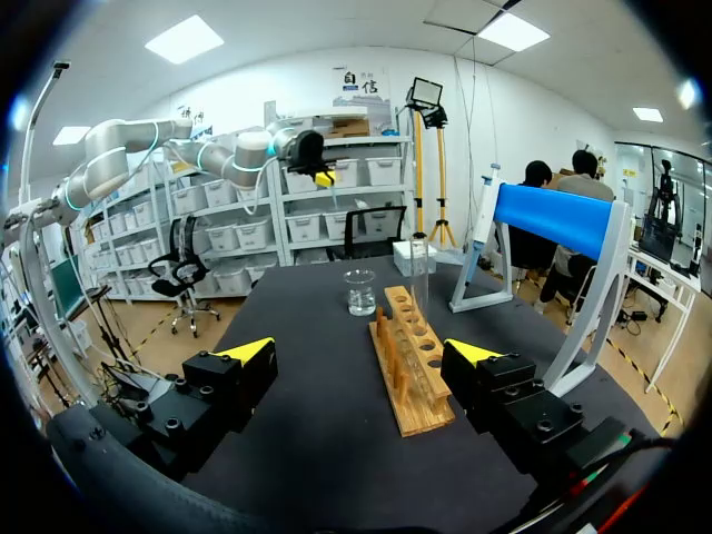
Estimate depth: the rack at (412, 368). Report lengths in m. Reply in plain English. The rack at (412, 368) is at a depth of 0.25 m.
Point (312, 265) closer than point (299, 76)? yes
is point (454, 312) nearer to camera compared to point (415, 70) yes
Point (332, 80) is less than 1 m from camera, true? no
